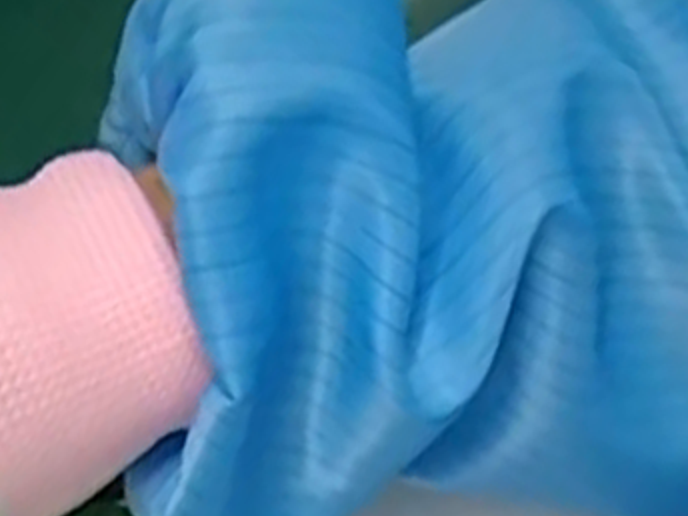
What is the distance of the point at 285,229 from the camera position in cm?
22.9

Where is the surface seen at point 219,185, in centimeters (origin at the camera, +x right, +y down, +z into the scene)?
(-2.0, -1.1, 21.7)

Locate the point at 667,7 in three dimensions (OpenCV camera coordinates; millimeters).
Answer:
(68, -53, 288)

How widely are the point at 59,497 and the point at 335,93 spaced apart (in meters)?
0.08

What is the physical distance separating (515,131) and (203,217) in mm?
63

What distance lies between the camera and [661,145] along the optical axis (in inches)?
10.46

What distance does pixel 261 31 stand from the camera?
0.23 meters

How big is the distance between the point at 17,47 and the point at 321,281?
0.629 feet

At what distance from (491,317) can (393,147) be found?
0.04 meters

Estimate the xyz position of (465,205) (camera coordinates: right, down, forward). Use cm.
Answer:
(2.2, -0.9, 24.7)

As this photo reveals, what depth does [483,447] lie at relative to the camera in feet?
0.90

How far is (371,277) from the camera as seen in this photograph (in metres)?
0.23

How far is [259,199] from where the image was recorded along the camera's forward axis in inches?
8.78

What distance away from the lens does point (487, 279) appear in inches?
9.62

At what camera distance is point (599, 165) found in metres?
0.26

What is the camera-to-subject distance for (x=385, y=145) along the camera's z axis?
8.96 inches
